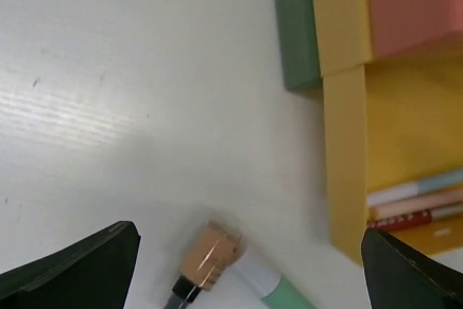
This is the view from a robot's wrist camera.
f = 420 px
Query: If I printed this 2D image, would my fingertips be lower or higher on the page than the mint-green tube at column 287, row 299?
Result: higher
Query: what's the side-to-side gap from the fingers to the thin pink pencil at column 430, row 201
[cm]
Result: right: 15.1cm
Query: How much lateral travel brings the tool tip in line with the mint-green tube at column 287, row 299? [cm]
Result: right: 2.6cm
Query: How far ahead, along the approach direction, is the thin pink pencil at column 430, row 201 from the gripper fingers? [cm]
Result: 14.3cm
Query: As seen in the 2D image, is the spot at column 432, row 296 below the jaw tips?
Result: yes
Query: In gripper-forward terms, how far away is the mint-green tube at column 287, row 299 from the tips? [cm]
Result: 8.2cm
